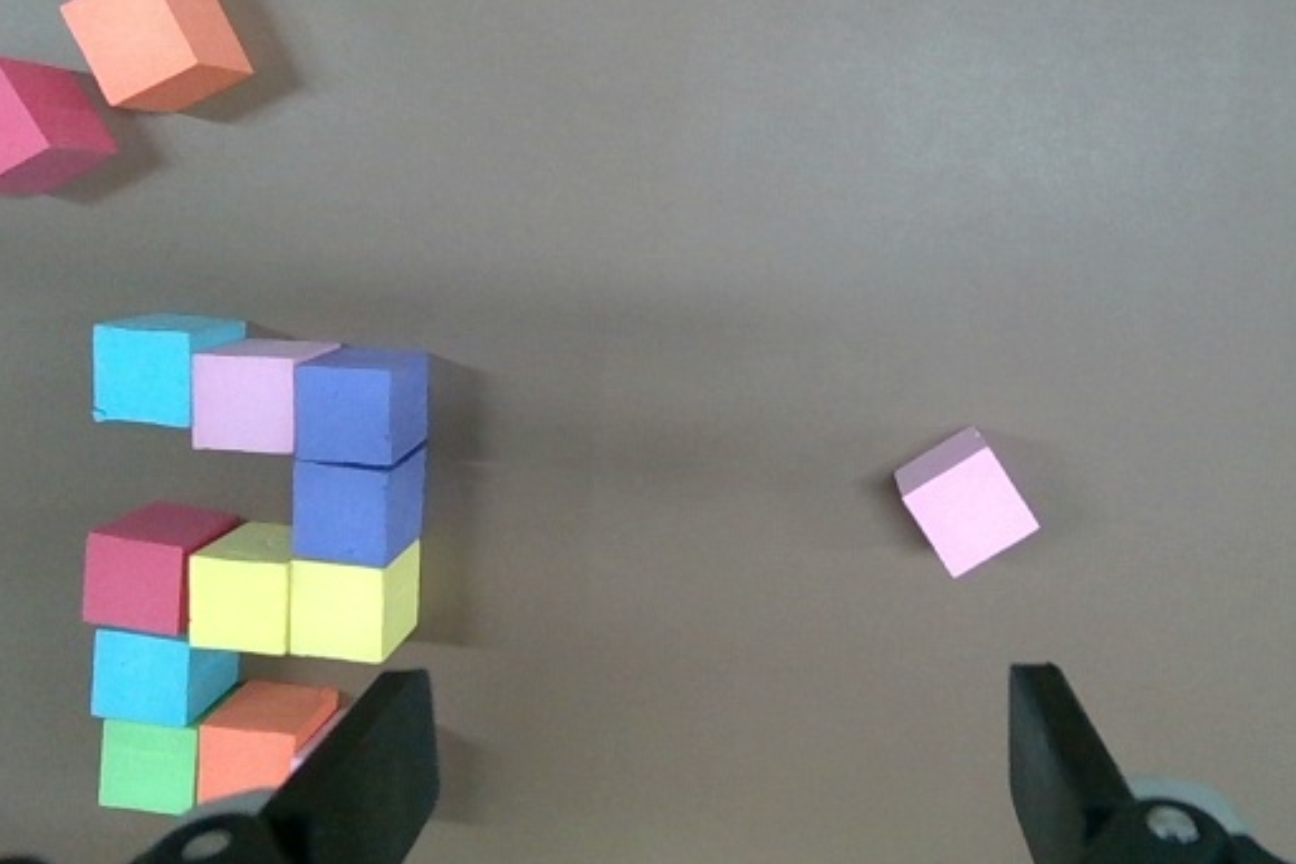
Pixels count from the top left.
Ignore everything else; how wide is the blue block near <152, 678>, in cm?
5.6 cm
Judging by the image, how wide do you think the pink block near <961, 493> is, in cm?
5.8 cm
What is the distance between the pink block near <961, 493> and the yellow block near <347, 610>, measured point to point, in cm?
38.1 cm
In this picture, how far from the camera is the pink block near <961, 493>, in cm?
57.3 cm
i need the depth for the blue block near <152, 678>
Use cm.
60.7 cm
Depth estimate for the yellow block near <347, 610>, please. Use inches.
23.5 in
